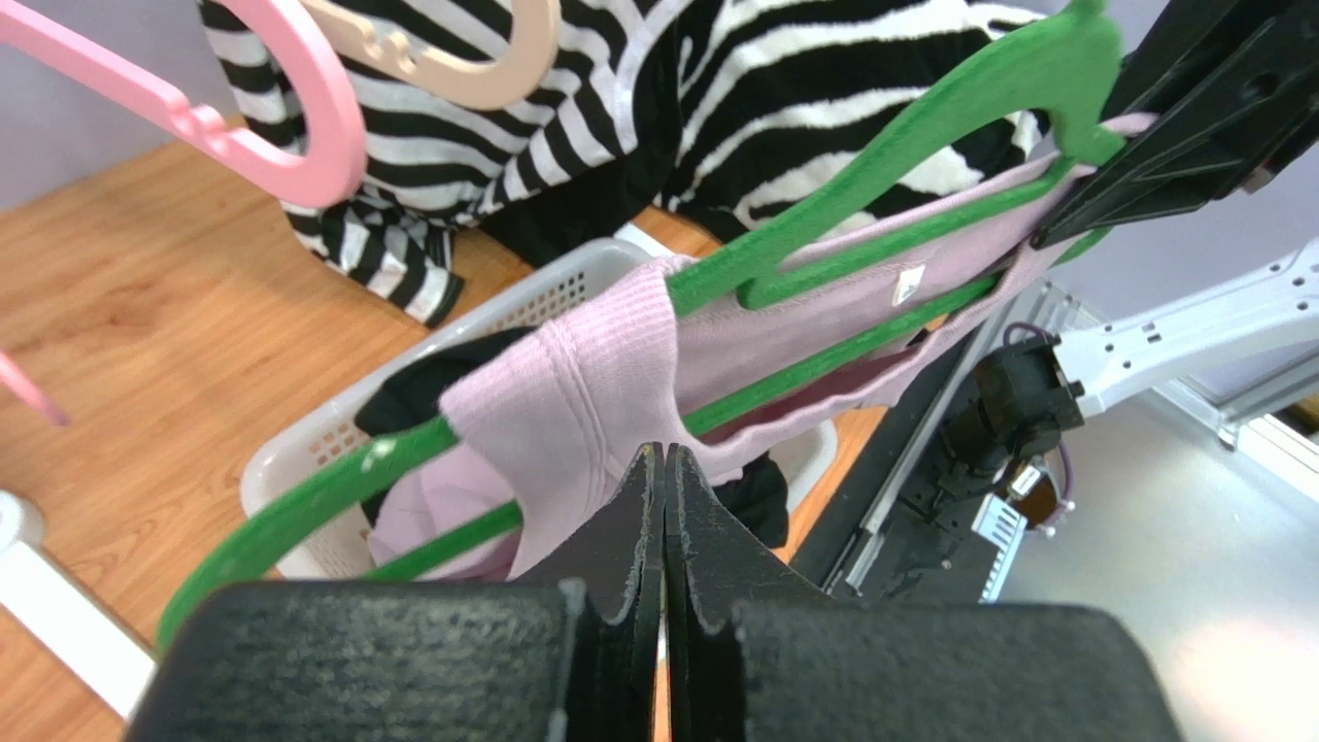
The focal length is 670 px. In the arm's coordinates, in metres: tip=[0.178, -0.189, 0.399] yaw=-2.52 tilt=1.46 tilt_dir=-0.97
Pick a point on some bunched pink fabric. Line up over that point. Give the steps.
Bunched pink fabric: pixel (588, 402)
Going straight down, the gripper lands at: (551, 699)
Gap right in the picture ≈ -0.019 m (as if seen from straight overhead; perspective puts the point's pixel right of the landing spot)
Gap up in the picture ≈ 0.005 m
Picture right, in the arm's axes = (cos(yaw), sin(yaw)) = (cos(-2.52), sin(-2.52)) = (-0.813, -0.582)
Picture up, in the arm's axes = (-sin(yaw), cos(yaw)) = (0.582, -0.813)
Move = gap right × picture right + gap up × picture up = -0.019 × (-0.813, -0.582) + 0.005 × (0.582, -0.813) = (0.018, 0.007) m
Target = tip + move = (0.178, -0.189) + (0.018, 0.007) = (0.196, -0.182) m
Length of the move = √(0.018² + 0.007²) = 0.019 m
Lined up before moving (within 0.02 m)? 0.019 < 0.02, so yes
